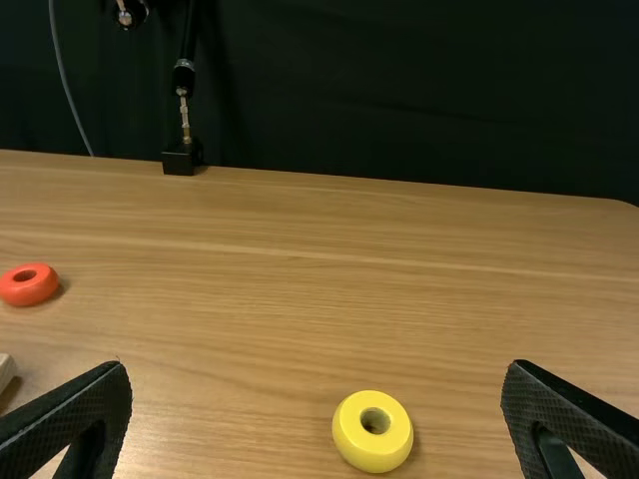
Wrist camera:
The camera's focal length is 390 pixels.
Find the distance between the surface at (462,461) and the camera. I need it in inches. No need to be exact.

9

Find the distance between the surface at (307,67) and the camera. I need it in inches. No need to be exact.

25

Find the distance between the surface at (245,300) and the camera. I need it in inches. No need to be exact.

14

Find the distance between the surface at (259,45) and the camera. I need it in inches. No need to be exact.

25

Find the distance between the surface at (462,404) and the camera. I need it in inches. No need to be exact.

11

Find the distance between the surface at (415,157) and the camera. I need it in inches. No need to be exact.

27

